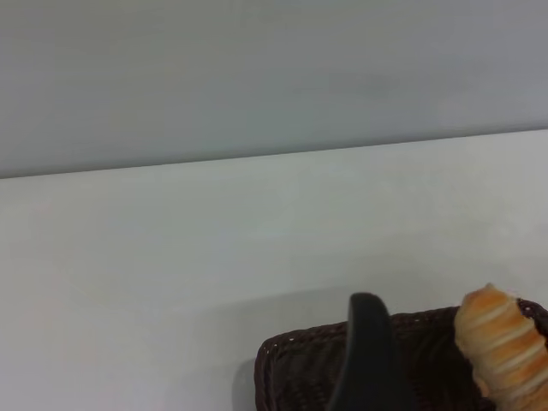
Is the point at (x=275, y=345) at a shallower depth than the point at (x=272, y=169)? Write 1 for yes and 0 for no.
1
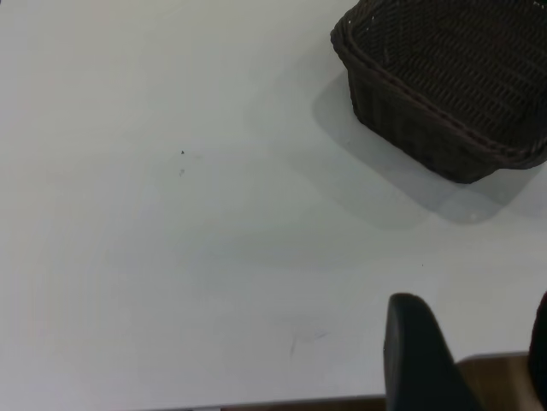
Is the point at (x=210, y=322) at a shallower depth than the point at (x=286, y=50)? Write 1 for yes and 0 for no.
1
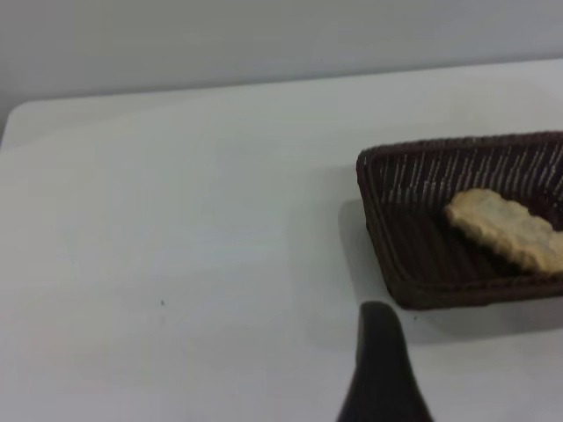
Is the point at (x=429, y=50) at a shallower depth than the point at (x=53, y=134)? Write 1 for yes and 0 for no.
0
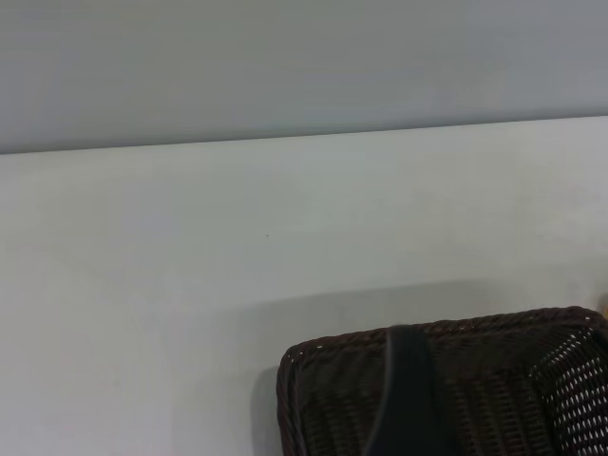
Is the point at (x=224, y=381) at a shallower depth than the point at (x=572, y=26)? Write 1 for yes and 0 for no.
1
